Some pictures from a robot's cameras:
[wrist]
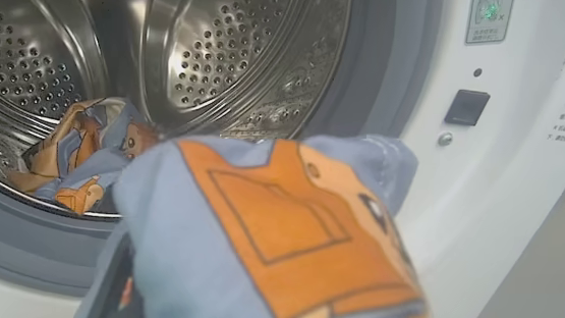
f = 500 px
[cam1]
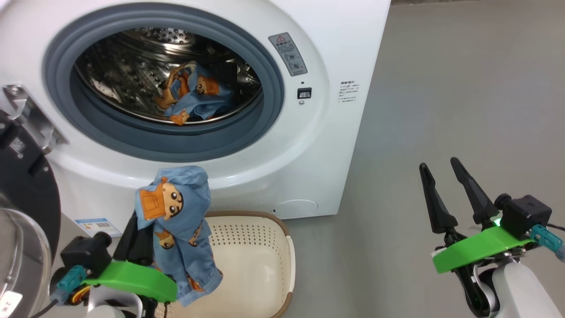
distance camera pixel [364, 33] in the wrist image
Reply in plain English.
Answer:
It's roughly 34.2 centimetres from the lens.
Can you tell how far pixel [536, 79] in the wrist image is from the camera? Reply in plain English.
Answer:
It's about 33.1 centimetres away.
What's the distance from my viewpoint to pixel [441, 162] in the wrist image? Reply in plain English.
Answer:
Somewhere near 35.9 centimetres.
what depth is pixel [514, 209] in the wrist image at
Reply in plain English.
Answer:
Depth: 37.9 centimetres.
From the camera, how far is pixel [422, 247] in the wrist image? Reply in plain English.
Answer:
Around 38.0 centimetres.
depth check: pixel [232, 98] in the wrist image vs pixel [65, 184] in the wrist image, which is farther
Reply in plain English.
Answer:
I'd go with pixel [232, 98] in the wrist image.
